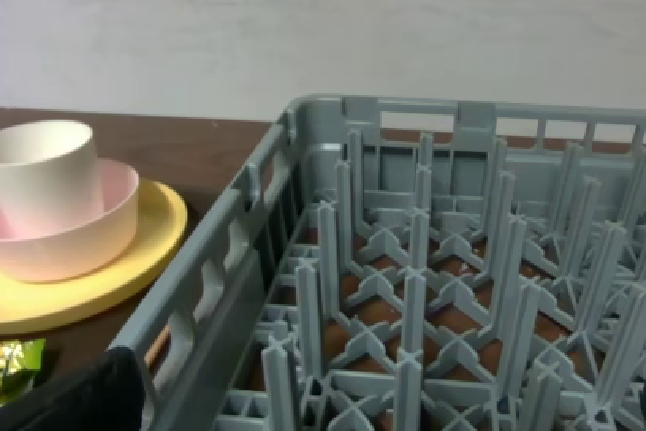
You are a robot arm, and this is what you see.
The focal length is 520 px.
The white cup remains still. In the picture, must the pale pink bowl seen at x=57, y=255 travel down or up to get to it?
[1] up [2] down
1
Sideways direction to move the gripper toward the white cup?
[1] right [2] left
2
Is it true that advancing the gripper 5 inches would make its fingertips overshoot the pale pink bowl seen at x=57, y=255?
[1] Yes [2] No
2
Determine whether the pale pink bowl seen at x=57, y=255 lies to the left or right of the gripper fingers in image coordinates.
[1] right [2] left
2
